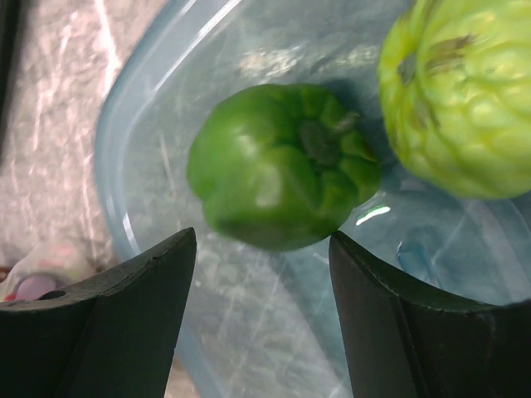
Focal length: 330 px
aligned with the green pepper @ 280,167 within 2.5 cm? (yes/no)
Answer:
No
